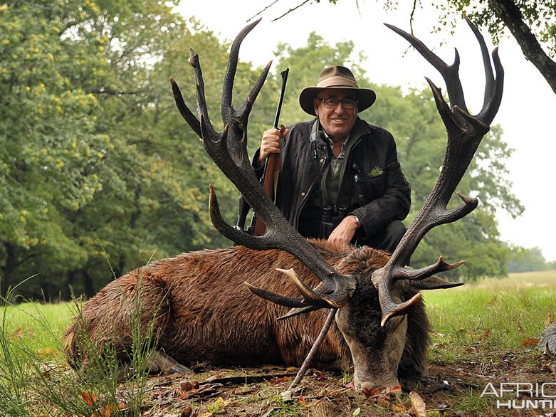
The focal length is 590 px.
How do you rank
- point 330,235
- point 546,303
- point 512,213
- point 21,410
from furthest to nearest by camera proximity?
1. point 512,213
2. point 546,303
3. point 330,235
4. point 21,410

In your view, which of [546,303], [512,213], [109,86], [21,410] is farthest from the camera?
[512,213]

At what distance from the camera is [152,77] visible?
68.3 feet

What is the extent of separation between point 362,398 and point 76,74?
1646cm

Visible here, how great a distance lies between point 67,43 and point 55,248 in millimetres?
6151

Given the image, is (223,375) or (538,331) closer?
(223,375)

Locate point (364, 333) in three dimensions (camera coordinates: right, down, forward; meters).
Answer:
(0.50, 0.72, 3.41)

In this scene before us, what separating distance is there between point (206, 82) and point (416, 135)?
1541cm

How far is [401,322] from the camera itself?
347 cm

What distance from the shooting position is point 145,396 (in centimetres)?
368

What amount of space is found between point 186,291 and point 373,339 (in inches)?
68.7

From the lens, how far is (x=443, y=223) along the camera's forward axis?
3933 millimetres

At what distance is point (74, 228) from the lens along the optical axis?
20.7 metres

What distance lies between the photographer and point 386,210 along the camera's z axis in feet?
16.3

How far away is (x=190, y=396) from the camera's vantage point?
358 cm

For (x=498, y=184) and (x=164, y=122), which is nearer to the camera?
(x=164, y=122)

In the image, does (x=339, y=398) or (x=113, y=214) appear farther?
(x=113, y=214)

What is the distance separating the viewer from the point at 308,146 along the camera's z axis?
5.44 metres

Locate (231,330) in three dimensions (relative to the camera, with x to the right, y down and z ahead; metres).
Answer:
(-0.35, 0.91, 4.41)

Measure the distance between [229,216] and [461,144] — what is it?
19.0m

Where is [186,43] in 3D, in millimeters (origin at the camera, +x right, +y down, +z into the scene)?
(-3319, -6009, 21590)

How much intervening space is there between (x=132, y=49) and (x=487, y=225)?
19.9m

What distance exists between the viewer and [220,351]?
4.45m
